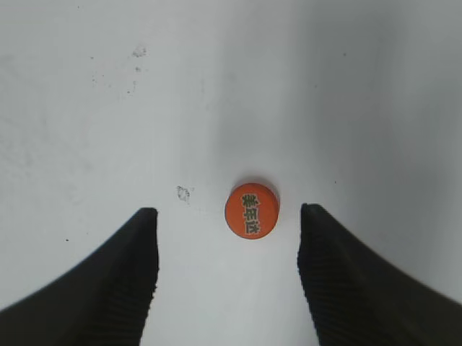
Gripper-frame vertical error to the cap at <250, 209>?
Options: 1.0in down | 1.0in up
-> 1.0in down
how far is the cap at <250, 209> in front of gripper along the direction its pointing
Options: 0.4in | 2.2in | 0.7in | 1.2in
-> 2.2in
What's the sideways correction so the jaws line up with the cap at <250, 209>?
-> 0.5in to the right.
